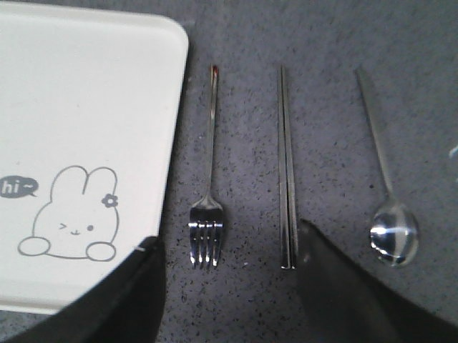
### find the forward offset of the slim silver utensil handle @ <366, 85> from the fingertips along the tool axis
0.234 m

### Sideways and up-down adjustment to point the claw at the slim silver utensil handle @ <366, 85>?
Right 0.124 m, up 0.023 m

